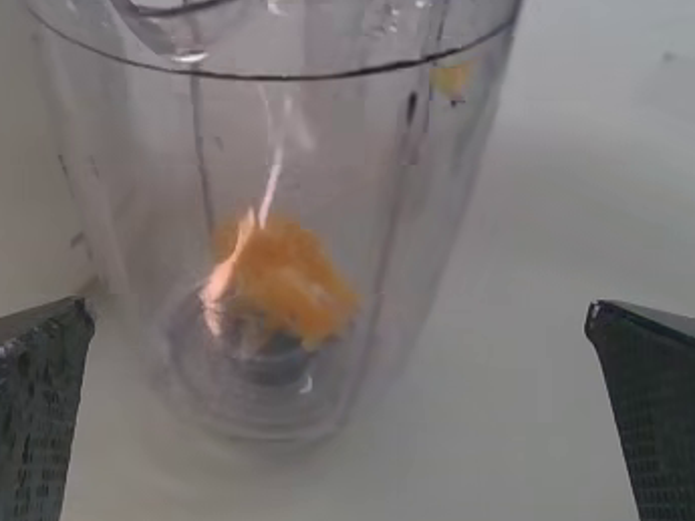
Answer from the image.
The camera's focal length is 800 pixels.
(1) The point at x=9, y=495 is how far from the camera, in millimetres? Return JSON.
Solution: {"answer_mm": 67}
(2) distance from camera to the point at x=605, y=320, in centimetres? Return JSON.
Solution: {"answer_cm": 10.1}
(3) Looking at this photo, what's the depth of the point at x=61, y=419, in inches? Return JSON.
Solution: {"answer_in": 3.4}
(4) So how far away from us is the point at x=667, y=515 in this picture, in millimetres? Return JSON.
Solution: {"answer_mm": 87}
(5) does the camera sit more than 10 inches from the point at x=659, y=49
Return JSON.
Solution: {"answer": true}
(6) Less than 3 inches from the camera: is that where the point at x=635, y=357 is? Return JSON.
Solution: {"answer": false}
